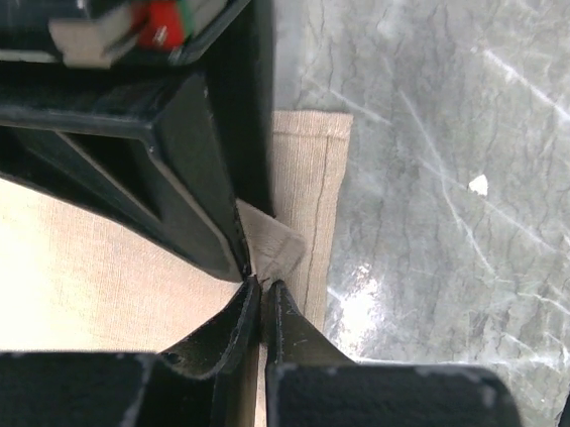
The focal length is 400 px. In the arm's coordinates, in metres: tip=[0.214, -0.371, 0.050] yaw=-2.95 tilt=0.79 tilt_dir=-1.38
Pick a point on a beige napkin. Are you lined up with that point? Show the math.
Beige napkin: at (59, 279)
Going straight down, the gripper lands at: (270, 273)
Offset right in the image: about -0.100 m
Offset up in the image: about -0.004 m
Image right, in the arm's axes = (cos(yaw), sin(yaw)) = (cos(-2.95), sin(-2.95)) = (-0.982, -0.190)
Image up, in the arm's axes = (-sin(yaw), cos(yaw)) = (0.190, -0.982)
Move = offset right * image right + offset up * image up = -0.100 * (-0.982, -0.190) + (-0.004) * (0.190, -0.982) = (0.097, 0.023) m
Target = tip + move = (0.214, -0.371) + (0.097, 0.023) = (0.311, -0.348) m
Distance to move = sqrt(0.097^2 + 0.023^2) = 0.100 m
Lined up (within 0.02 m)? 0.100 >= 0.02, so no
